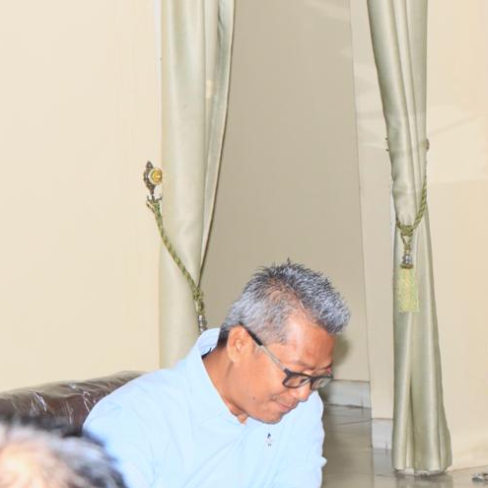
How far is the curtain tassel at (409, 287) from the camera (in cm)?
646.1
